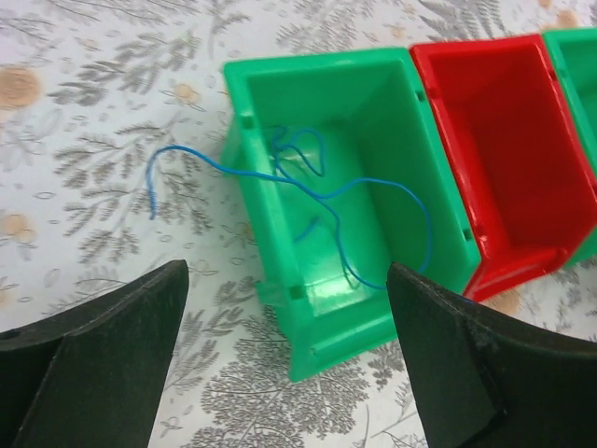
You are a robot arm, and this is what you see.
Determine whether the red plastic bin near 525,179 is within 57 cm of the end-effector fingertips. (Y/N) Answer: Y
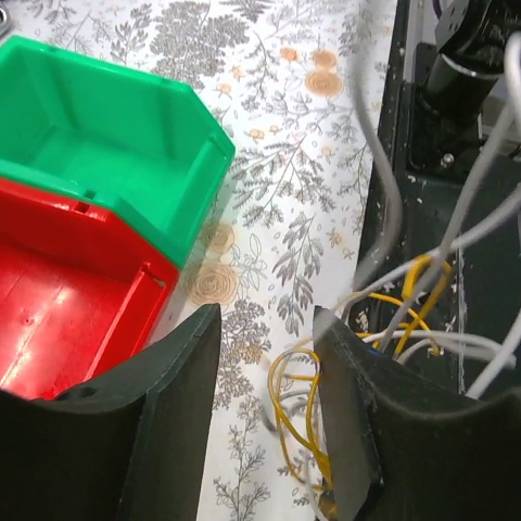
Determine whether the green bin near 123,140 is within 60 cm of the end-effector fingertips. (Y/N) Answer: Y
